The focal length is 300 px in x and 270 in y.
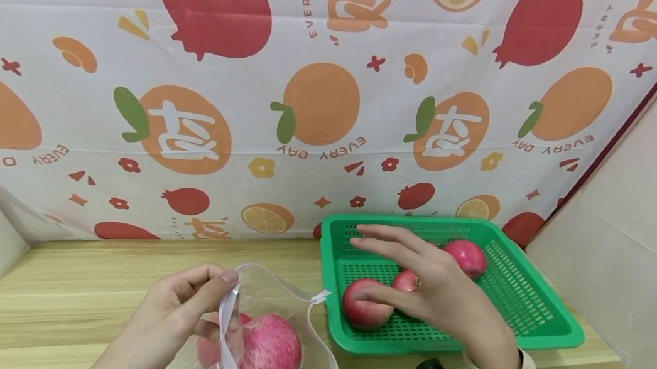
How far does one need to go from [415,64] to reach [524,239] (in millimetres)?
545

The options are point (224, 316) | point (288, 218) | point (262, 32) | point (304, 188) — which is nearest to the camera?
point (224, 316)

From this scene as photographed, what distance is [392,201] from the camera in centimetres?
57.8

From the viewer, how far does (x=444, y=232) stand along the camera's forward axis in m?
0.606

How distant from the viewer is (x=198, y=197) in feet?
1.672

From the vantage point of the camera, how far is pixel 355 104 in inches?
16.64

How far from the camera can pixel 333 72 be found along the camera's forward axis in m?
0.387

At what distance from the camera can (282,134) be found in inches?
17.19

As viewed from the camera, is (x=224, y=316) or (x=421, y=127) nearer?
(x=224, y=316)

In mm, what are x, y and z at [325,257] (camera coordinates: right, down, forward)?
(-5, 127, 459)

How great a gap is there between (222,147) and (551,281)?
70.7 centimetres

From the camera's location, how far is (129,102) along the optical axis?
384 mm

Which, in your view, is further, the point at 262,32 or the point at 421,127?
the point at 421,127

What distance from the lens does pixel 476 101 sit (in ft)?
1.514

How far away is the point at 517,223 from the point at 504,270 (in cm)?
19.6

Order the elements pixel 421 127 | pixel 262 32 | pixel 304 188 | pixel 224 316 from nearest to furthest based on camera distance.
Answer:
pixel 224 316 < pixel 262 32 < pixel 421 127 < pixel 304 188

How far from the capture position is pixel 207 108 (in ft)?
1.320

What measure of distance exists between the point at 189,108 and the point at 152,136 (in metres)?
0.074

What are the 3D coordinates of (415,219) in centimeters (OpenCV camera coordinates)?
(17.8, 8.1, 60.5)

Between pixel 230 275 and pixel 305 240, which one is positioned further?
pixel 305 240

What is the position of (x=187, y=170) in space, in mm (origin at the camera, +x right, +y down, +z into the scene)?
(-221, -25, 464)

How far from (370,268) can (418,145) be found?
0.909ft

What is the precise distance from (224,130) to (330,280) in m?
0.284
